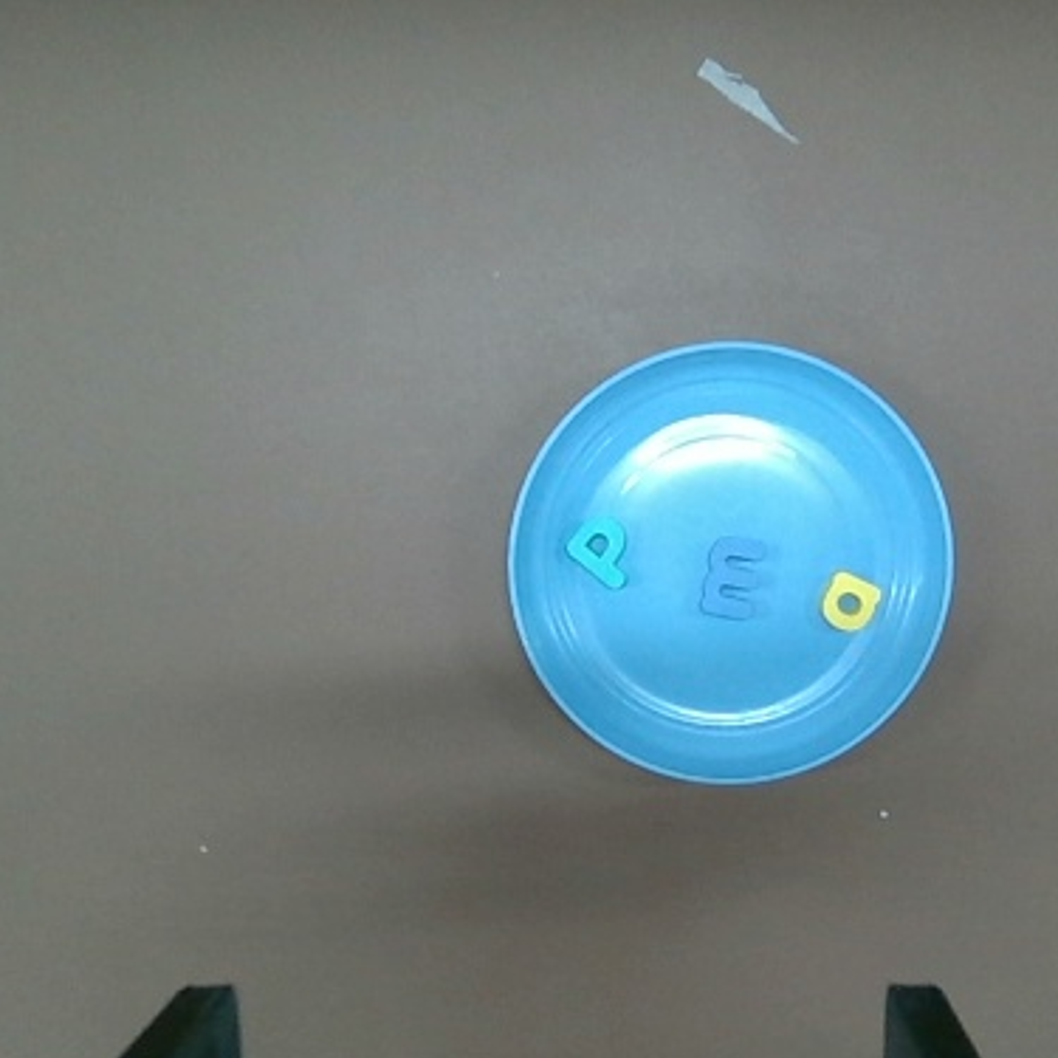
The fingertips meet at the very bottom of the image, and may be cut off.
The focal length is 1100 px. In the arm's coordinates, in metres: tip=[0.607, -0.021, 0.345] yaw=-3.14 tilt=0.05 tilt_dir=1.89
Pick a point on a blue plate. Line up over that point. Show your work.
Blue plate: pixel (729, 554)
Where the gripper would land: (601, 630)
Gap right in the picture ≈ 0.059 m
Gap up in the picture ≈ 0.034 m
Picture right, in the arm's axes = (cos(yaw), sin(yaw)) = (cos(-3.14), sin(-3.14)) = (-1.000, -0.002)
Picture up, in the arm's axes = (-sin(yaw), cos(yaw)) = (0.002, -1.000)
Move = gap right × picture right + gap up × picture up = 0.059 × (-1.000, -0.002) + 0.034 × (0.002, -1.000) = (-0.059, -0.034) m
New position = tip + move = (0.607, -0.021) + (-0.059, -0.034) = (0.548, -0.055) m
Length of the move = √((-0.059)² + (-0.034)²) = 0.068 m
Lined up before the move (within 0.02 m)? 0.068 ≥ 0.02, so no
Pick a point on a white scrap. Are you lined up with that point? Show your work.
White scrap: pixel (729, 83)
Where the gripper would land: (601, 630)
Gap right in the picture ≈ 0.062 m
Gap up in the picture ≈ 0.244 m
Picture right, in the arm's axes = (cos(yaw), sin(yaw)) = (cos(-3.14), sin(-3.14)) = (-1.000, -0.002)
Picture up, in the arm's axes = (-sin(yaw), cos(yaw)) = (0.002, -1.000)
Move = gap right × picture right + gap up × picture up = 0.062 × (-1.000, -0.002) + 0.244 × (0.002, -1.000) = (-0.062, -0.244) m
New position = tip + move = (0.607, -0.021) + (-0.062, -0.244) = (0.545, -0.265) m
Length of the move = √((-0.062)² + (-0.244)²) = 0.252 m
Lined up (within 0.02 m)? 0.252 ≥ 0.02, so no
